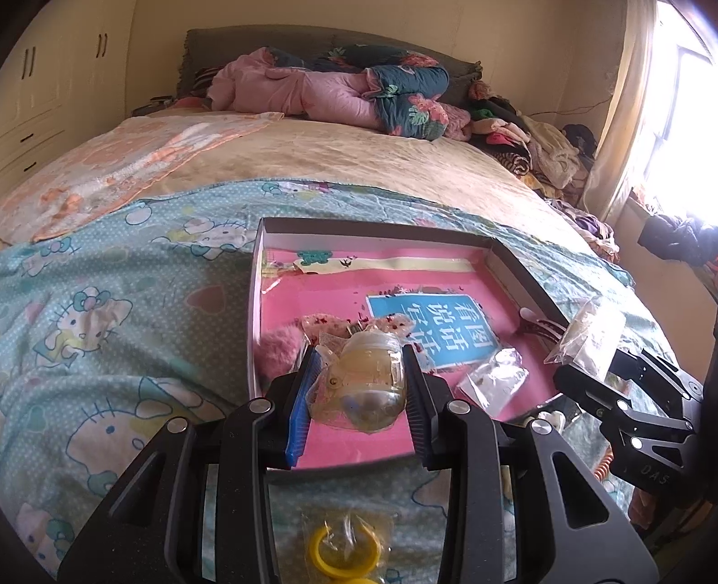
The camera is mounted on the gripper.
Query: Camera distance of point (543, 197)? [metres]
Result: 1.340 metres, roughly.
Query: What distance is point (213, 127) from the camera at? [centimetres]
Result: Point (213, 127) sits about 71.4 centimetres away.
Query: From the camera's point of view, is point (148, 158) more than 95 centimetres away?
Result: No
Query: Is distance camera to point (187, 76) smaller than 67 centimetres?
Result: No
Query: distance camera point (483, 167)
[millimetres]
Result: 948 millimetres, roughly.
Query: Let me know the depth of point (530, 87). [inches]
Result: Its depth is about 62.0 inches.
